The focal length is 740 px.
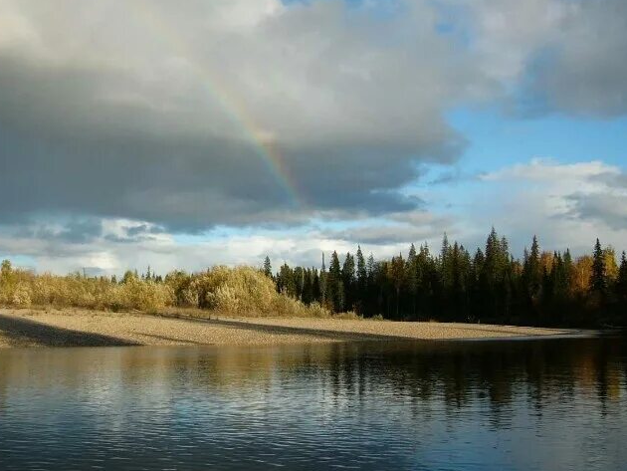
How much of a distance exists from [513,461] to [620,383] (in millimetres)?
18790

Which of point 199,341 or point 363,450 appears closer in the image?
point 363,450

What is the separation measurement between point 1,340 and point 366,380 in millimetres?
36267

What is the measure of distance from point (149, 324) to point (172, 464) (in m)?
57.1

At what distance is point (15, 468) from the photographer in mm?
16852

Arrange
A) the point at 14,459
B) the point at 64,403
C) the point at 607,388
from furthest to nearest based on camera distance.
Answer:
the point at 607,388 → the point at 64,403 → the point at 14,459

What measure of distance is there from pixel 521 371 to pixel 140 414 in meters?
22.9

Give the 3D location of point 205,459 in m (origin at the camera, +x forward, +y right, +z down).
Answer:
(17.90, -2.63, 5.45)

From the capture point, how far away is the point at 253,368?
3973 centimetres

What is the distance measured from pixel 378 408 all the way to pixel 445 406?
2.44 m

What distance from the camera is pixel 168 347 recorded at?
59354 mm

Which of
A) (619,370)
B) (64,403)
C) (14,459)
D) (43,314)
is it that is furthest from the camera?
(43,314)

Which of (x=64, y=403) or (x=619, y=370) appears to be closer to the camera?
(x=64, y=403)

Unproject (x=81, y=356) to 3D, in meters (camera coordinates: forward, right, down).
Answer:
(47.60, -15.06, 7.88)

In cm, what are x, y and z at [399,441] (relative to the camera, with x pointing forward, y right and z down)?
(2015, 234, 561)

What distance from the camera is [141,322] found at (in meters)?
74.2

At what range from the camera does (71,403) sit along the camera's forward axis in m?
26.6

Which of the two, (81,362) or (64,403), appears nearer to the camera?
(64,403)

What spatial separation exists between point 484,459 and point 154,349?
41.8 m

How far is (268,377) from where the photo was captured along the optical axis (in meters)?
35.4

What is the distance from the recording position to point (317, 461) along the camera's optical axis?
1776cm

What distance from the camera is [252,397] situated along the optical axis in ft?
93.1

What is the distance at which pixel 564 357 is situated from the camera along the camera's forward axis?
168 feet
